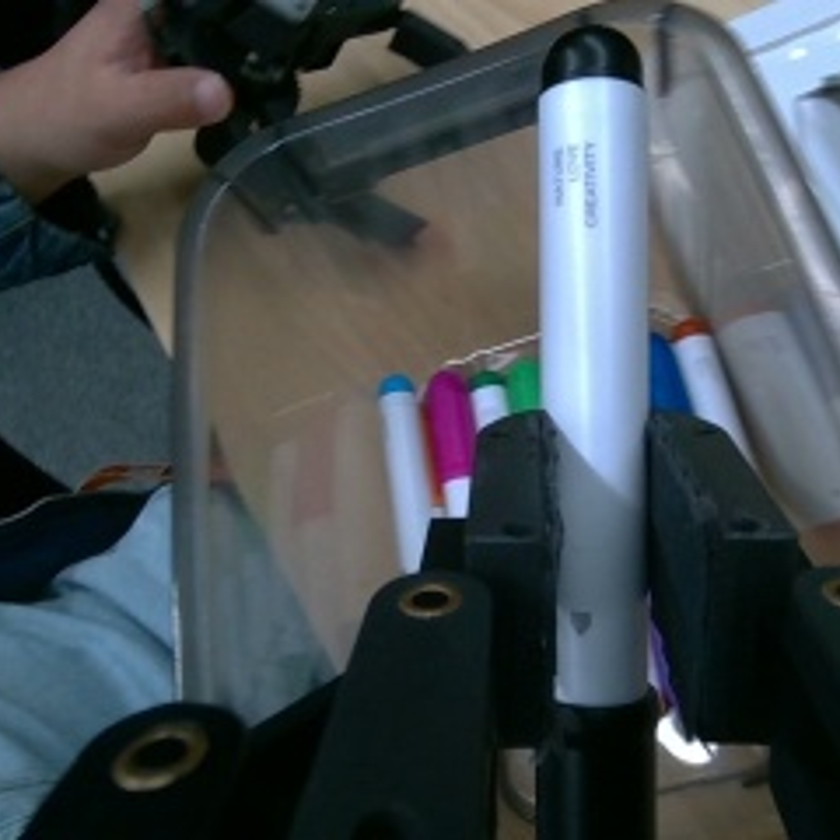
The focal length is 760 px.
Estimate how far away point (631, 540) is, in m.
0.097
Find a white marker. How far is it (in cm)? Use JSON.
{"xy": [589, 106], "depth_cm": 10.0}
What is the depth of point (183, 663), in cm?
16.6
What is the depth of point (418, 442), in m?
0.285
